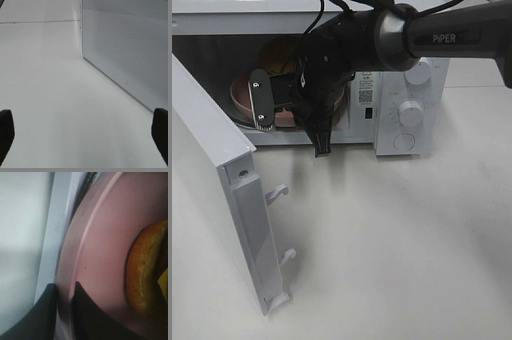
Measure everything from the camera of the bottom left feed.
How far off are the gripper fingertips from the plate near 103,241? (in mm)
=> 55mm
